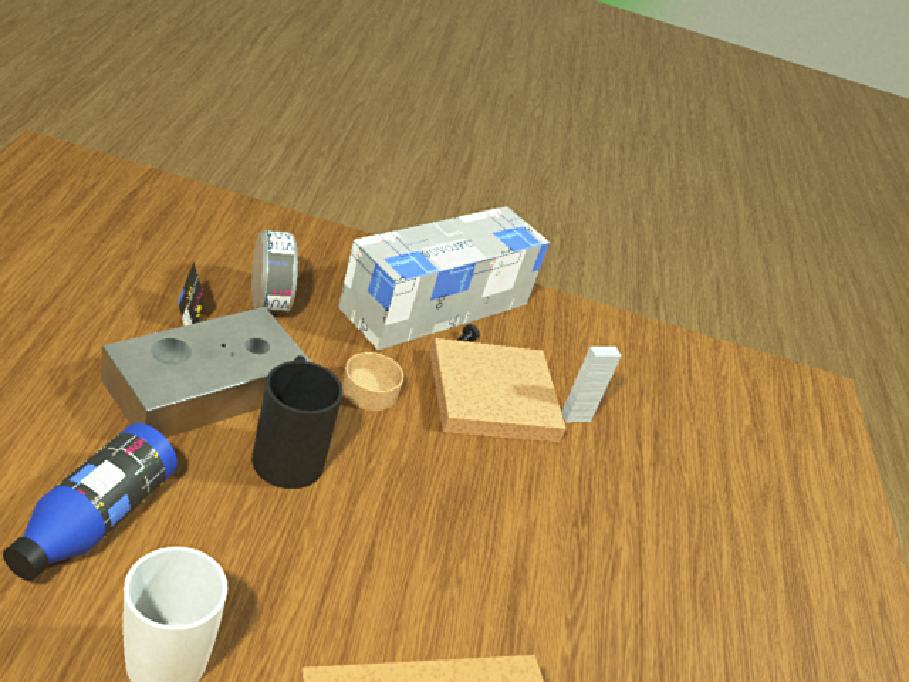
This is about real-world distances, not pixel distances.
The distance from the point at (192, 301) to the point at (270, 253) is 9.1cm.
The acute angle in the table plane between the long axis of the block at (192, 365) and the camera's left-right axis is 38 degrees.
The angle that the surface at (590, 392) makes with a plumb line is 0 degrees.
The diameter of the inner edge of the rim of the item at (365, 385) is 5.5cm.
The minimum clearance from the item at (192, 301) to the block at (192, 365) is 3.1cm.
